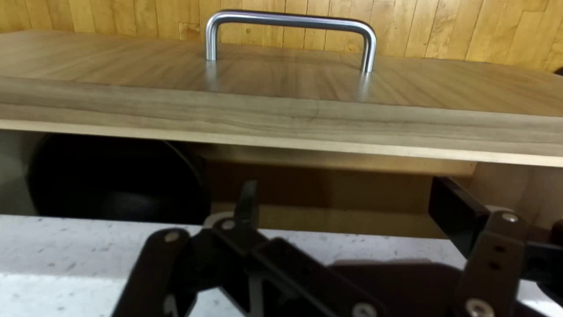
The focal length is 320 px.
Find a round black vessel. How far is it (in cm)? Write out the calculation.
Pixel: (119, 180)
Opposite edges: (27, 173), (206, 184)
Apparent size = √((206 - 27)² + (184 - 173)²) = 179 px
Real size ≈ 11.8 cm
Distance = focal length × real size / apparent size = 320 × 11.8 / 179 = 21.1 cm
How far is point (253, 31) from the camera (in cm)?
87.9
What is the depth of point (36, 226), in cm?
15.3
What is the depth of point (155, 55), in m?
0.204
